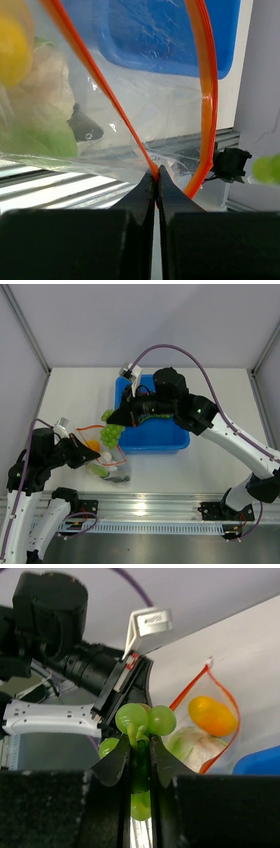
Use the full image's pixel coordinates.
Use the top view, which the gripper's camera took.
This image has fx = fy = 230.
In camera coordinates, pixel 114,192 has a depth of 43.9 cm.
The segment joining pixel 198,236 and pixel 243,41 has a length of 83.4 cm.
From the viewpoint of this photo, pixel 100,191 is 41.3 cm away.
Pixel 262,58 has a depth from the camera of 75.6 cm.
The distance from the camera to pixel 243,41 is 71.4 cm.
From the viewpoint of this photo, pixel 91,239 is 3.1 cm away.
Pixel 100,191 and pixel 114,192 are 3.5 cm apart.
